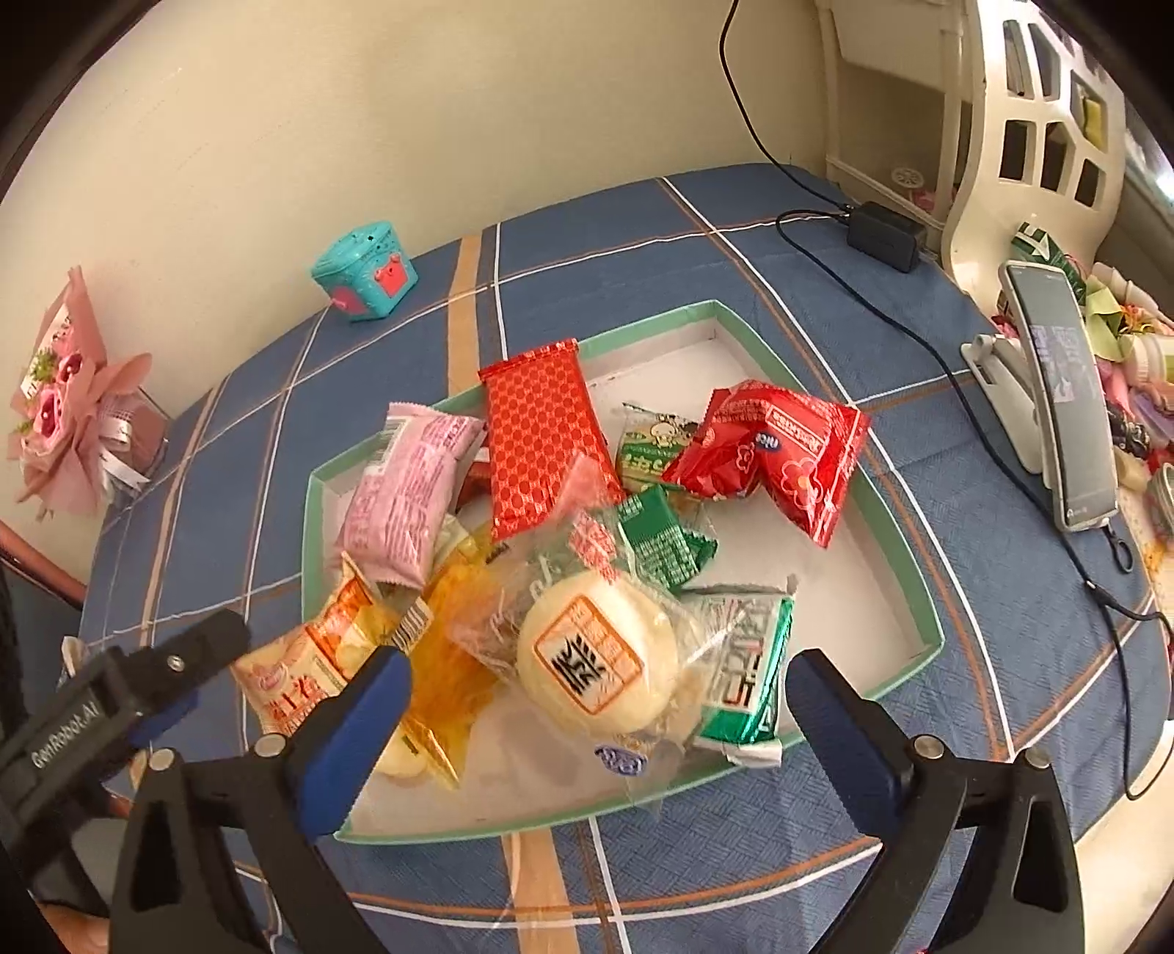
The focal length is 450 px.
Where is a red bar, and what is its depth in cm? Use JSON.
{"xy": [544, 434], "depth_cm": 21.3}
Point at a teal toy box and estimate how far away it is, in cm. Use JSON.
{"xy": [364, 272], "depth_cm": 34.2}
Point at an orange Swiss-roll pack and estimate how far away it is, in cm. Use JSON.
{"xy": [309, 668], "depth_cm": 16.2}
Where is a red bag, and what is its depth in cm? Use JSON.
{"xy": [771, 456], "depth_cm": 16.4}
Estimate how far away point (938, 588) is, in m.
0.17
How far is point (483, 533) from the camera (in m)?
0.20
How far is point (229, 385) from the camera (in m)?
0.45
